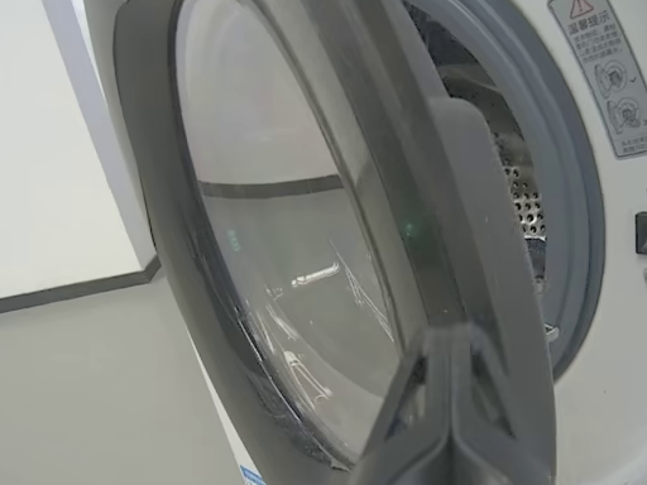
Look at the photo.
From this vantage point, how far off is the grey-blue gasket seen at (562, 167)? Approx. 30.1cm.
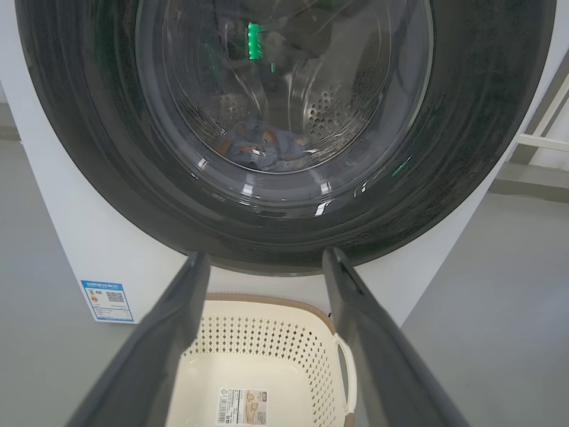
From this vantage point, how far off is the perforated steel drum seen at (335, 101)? Approx. 32.8cm.
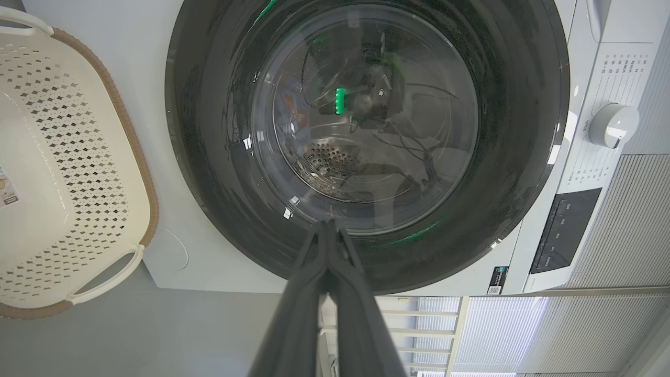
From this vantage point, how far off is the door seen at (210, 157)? Approx. 33.7cm.
